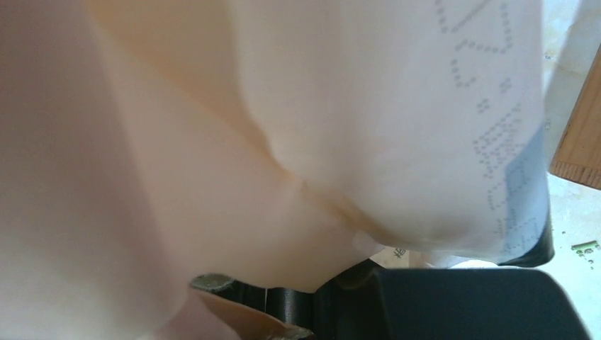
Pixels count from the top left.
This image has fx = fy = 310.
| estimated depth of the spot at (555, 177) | 5.8 inches |
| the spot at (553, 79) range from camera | 5.6 inches |
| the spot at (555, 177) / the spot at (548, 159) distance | 0.4 inches |
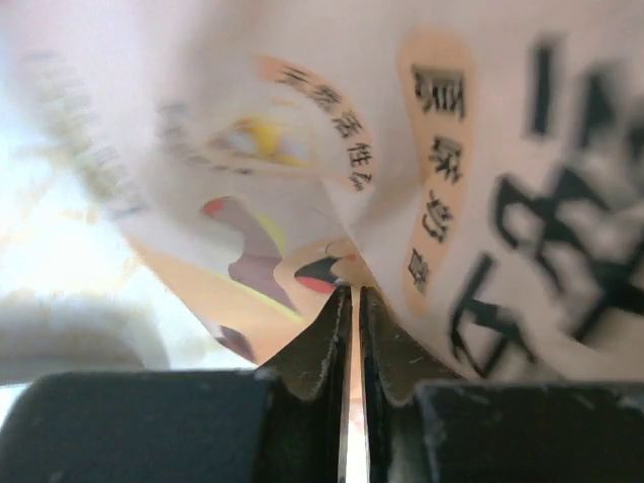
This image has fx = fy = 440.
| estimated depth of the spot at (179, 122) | 7.9 inches |
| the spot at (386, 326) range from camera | 4.1 inches |
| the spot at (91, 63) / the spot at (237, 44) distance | 2.3 inches |
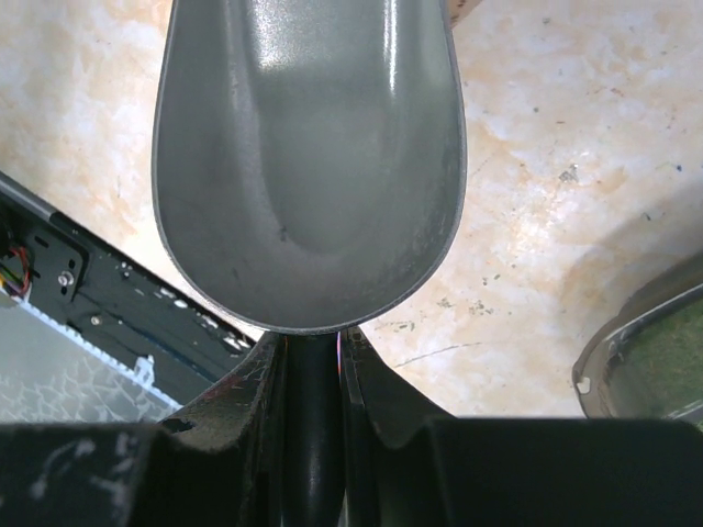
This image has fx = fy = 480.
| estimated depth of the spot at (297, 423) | 4.3 inches |
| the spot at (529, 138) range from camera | 12.3 inches |
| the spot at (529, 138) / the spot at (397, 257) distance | 8.7 inches |
